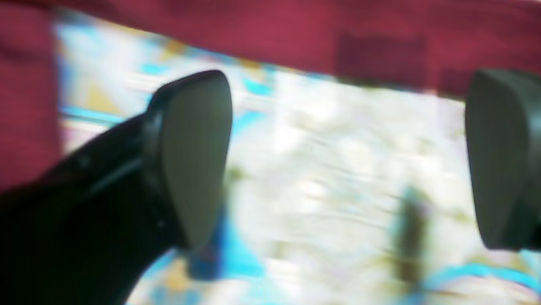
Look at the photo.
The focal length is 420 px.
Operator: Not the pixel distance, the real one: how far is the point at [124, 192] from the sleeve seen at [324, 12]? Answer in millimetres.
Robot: 121 mm
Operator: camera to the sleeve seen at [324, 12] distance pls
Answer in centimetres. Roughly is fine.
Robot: 17 cm
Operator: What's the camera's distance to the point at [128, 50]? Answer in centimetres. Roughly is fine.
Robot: 18 cm
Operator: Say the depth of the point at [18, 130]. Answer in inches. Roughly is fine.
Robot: 7 in
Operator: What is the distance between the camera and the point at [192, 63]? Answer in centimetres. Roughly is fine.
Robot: 18 cm
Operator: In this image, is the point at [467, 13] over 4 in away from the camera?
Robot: Yes
